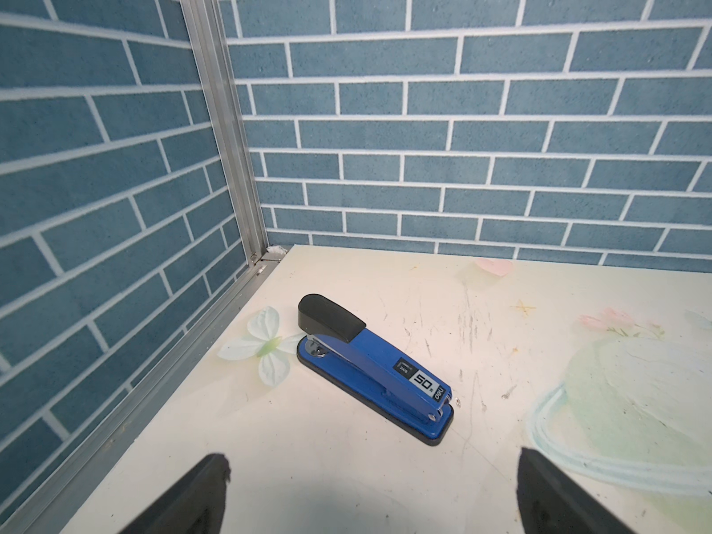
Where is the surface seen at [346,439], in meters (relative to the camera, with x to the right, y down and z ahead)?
(-0.007, 0.123, 0.222)

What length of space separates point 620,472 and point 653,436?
4.9 cm

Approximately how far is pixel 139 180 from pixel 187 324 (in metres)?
0.170

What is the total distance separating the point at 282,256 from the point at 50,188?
11.05 inches

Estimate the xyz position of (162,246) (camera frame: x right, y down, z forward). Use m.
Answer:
(-0.222, -0.020, 0.358)

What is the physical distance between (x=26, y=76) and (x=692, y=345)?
0.614 meters

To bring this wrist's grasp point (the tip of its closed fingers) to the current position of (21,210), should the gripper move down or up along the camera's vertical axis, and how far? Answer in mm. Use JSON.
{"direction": "up", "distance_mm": 95}

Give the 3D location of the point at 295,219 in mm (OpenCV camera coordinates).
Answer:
(-103, -73, 524)

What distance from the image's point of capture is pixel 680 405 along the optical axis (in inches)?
8.98

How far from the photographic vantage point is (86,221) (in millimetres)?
279

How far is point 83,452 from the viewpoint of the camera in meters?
0.239

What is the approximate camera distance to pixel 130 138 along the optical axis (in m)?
0.317

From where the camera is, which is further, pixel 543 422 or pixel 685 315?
pixel 685 315

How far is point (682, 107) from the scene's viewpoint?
34.3cm

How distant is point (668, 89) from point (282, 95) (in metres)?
0.473

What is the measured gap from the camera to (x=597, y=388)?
0.246 m

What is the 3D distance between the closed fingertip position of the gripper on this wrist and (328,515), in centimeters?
12.9

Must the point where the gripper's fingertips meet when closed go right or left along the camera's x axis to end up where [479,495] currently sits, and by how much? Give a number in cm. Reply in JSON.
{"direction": "right", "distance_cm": 7.6}

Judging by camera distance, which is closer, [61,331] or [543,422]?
[543,422]

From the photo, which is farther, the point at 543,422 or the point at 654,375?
the point at 654,375

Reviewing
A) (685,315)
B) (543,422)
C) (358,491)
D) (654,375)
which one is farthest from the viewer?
(685,315)

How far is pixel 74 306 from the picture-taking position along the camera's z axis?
0.886 ft

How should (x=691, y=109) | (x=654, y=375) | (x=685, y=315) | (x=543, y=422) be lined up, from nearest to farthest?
(x=543, y=422), (x=654, y=375), (x=685, y=315), (x=691, y=109)

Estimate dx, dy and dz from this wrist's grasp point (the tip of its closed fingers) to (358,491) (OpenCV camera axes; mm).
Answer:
(-3, 84, 100)

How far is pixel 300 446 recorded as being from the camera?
22.0 centimetres

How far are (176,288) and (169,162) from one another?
0.139 meters

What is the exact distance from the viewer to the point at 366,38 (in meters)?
0.386
